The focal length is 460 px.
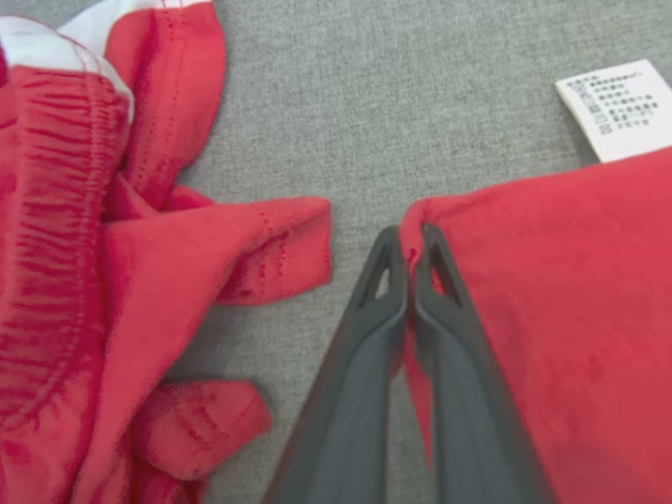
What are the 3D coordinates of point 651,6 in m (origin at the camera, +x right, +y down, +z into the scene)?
(0.089, -0.069, 0.113)

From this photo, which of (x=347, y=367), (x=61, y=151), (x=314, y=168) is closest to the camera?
(x=347, y=367)

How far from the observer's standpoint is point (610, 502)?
0.100 metres

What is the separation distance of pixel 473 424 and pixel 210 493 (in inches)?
3.70

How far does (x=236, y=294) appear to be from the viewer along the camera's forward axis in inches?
4.77

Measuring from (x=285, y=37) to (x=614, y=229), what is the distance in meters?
0.114

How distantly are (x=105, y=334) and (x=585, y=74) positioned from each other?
136mm

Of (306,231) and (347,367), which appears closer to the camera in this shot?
(347,367)

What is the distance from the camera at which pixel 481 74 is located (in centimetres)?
12.5

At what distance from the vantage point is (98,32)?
0.467 ft

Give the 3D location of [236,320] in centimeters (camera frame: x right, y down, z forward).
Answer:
(-2.7, 1.9, 13.5)

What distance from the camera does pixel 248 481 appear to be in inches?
5.04

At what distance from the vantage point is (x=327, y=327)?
0.416 ft

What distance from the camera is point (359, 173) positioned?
0.429ft

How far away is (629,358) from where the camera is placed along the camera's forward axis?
0.102m

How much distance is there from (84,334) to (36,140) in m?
0.042

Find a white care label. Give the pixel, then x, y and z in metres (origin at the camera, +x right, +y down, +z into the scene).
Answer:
(623, 108), at (0.074, -0.037, 0.107)
